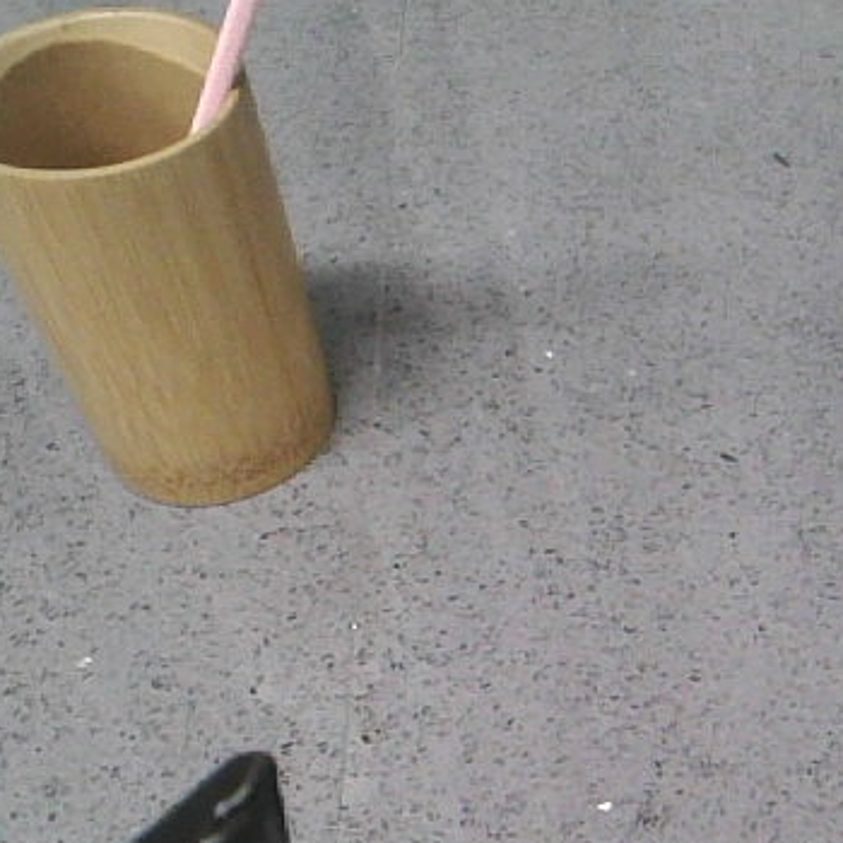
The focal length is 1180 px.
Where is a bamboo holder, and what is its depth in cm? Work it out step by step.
Pixel: (148, 268)
Edges: (33, 314), (277, 189)
Size in the image = √((277 - 33)² + (314 - 189)²) = 274 px
Actual size ≈ 7.5 cm
Depth = focal length × actual size / size in the image = 1180 × 7.5 / 274 = 32.3 cm
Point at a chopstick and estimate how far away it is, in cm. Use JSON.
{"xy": [234, 39], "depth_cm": 30.2}
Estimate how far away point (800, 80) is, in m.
0.551
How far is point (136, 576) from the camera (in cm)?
37.3
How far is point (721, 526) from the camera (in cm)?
38.6
